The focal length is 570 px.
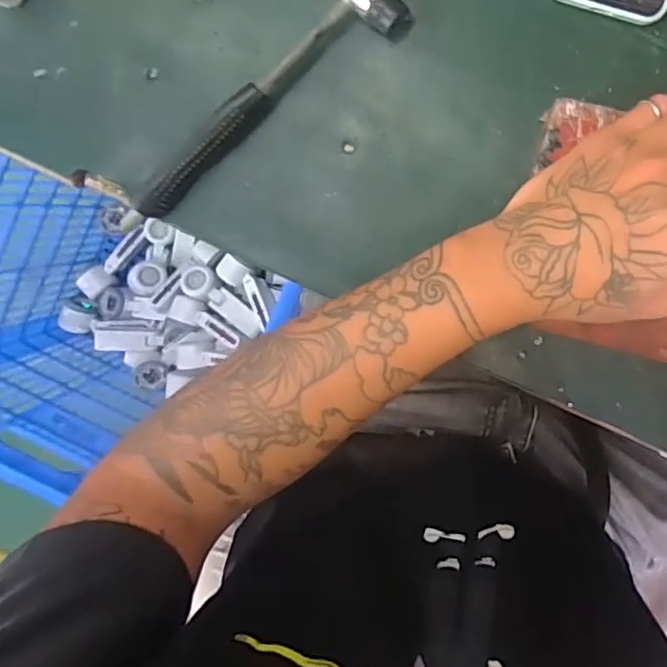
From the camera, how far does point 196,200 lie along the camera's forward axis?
0.371 m

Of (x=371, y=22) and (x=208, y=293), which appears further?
(x=208, y=293)

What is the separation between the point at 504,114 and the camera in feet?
1.080

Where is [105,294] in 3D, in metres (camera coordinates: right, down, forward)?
(-0.413, -0.087, 1.168)

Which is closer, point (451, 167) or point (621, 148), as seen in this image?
point (621, 148)

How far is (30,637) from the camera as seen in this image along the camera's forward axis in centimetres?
27.0

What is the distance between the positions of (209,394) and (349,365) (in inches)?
3.14

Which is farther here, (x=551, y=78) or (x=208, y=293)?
(x=208, y=293)

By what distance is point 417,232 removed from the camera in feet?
1.182

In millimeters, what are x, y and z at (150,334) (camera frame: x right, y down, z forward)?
(-322, -11, 1141)

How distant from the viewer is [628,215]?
0.772 ft

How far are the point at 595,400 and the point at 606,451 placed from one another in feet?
0.601

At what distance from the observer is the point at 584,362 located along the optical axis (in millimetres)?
351

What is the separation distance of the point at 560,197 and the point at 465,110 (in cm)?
10.8

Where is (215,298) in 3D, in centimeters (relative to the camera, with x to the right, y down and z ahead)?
(-19.6, -7.2, 106.0)

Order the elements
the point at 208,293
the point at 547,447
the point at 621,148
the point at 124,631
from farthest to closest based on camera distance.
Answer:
the point at 208,293 > the point at 547,447 > the point at 124,631 > the point at 621,148

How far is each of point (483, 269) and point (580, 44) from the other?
164 mm

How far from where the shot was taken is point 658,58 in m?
0.301

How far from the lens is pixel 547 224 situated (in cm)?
26.0

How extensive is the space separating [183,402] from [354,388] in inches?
3.77

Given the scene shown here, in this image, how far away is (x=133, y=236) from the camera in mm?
1130

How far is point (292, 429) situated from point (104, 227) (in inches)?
36.33

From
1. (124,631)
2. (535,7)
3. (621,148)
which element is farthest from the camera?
(535,7)
